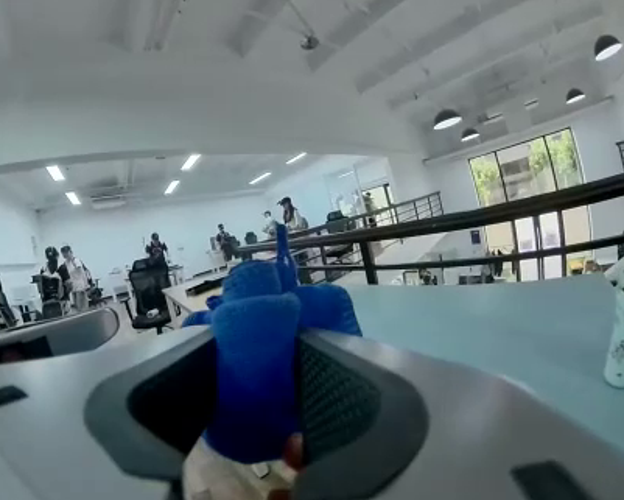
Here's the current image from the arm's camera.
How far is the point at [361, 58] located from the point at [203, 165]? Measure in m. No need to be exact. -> 4.1 metres
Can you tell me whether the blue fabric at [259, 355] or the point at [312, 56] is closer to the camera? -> The blue fabric at [259, 355]
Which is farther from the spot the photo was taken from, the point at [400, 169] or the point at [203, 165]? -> The point at [400, 169]
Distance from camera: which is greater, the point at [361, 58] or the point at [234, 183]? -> The point at [234, 183]
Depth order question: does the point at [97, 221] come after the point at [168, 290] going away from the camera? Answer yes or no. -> Yes
